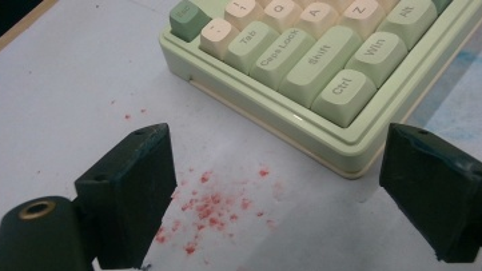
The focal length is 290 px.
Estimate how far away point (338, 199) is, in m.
0.126
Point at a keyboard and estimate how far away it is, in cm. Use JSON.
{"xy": [325, 68], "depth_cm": 12.3}
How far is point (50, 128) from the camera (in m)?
0.213
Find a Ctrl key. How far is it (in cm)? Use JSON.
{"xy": [346, 95], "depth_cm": 11.4}
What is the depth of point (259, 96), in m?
0.135
